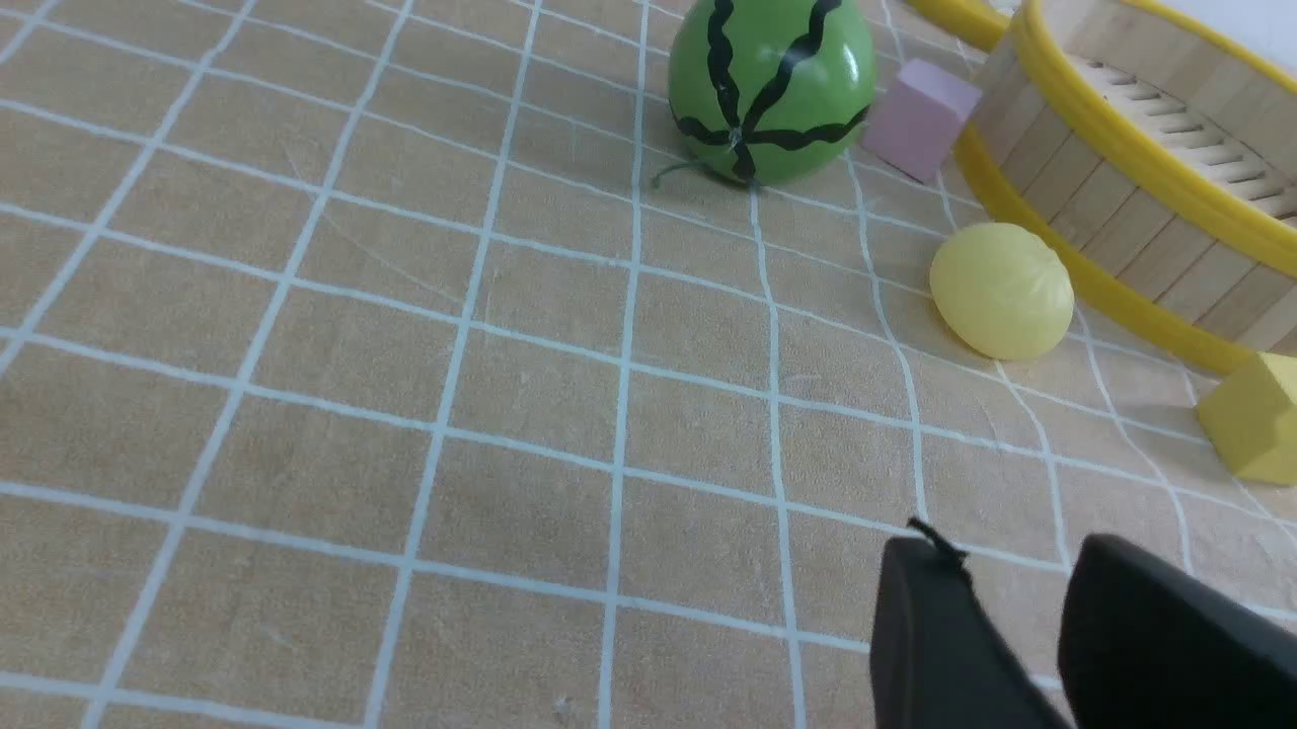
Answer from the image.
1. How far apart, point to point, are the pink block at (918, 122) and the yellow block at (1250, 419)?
175 millimeters
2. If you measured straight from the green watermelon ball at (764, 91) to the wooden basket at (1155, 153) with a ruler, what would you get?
164 millimeters
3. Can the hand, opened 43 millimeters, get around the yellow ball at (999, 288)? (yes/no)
no
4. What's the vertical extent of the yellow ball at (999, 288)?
33 millimeters
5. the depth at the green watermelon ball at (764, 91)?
313 millimeters
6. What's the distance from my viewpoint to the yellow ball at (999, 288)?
328 millimeters
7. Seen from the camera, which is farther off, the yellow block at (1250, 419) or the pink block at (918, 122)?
the pink block
